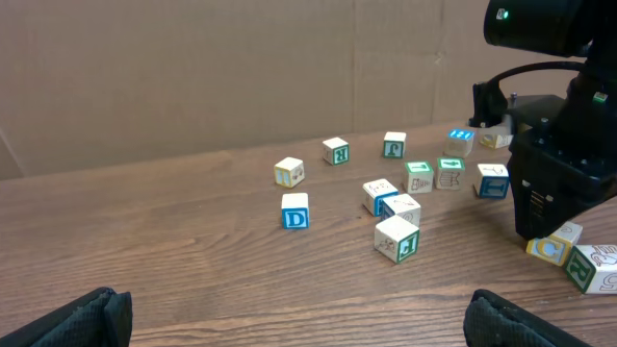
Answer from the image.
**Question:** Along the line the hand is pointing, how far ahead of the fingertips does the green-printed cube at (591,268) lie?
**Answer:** 0.142 m

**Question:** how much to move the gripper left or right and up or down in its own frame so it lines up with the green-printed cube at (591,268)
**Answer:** right 0.246 m, down 0.103 m

